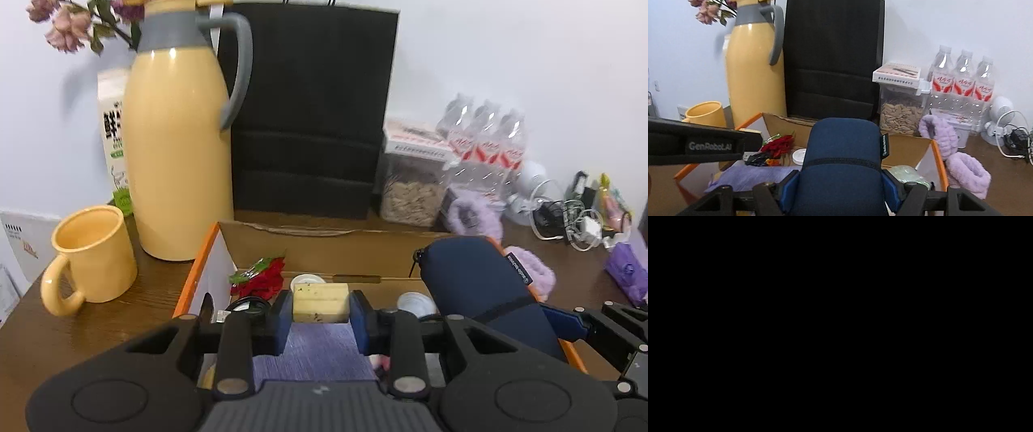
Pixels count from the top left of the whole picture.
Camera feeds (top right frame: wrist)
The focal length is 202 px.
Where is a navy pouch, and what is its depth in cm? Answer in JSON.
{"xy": [843, 169], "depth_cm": 11.9}
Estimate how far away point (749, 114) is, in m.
0.419
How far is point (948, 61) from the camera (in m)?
0.450
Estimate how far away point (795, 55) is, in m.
0.506
